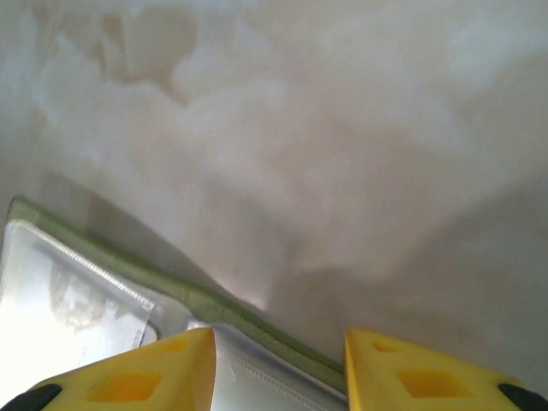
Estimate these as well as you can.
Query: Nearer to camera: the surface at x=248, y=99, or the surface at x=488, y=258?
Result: Pretty sure it's the surface at x=488, y=258.
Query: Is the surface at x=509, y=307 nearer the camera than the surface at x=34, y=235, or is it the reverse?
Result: The surface at x=509, y=307, I think.
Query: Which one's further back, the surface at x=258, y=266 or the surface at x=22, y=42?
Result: Farther: the surface at x=22, y=42
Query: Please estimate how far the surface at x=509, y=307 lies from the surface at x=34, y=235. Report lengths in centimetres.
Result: Straight line: 15.1 cm.
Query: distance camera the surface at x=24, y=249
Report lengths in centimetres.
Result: Its depth is about 13.8 cm.
